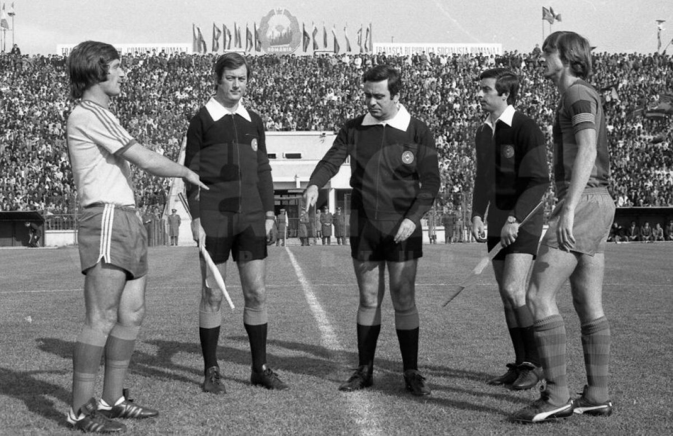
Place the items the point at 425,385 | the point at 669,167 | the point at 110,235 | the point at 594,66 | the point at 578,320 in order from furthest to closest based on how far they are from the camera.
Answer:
the point at 594,66 > the point at 669,167 > the point at 578,320 > the point at 425,385 > the point at 110,235

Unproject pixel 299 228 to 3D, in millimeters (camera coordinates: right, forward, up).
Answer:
(-1622, 34719, -471)

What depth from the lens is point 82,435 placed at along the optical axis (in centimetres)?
419

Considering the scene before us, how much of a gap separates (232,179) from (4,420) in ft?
6.90

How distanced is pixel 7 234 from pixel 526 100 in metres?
30.0

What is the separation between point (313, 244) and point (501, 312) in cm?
2610

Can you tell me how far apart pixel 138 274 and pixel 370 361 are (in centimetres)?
180

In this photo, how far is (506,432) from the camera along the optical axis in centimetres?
418

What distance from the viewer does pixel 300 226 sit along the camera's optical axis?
110 ft

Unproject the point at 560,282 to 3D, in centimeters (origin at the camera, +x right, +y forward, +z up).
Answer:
(127, 446, -37)

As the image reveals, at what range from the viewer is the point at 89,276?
4289mm

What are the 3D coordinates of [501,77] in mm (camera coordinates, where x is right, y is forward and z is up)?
(1231, 5859, 1049)

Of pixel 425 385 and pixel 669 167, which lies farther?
pixel 669 167

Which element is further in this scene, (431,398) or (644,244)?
(644,244)

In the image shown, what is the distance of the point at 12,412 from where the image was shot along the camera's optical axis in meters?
4.63

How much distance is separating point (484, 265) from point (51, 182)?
37797 millimetres

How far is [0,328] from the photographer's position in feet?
26.9

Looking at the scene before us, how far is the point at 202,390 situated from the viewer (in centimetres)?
527

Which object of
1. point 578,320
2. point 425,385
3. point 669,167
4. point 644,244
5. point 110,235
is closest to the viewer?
point 110,235

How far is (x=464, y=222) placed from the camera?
36312 mm

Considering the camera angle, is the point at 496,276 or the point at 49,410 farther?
the point at 496,276

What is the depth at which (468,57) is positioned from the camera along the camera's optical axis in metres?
56.5

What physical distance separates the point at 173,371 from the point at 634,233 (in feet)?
119
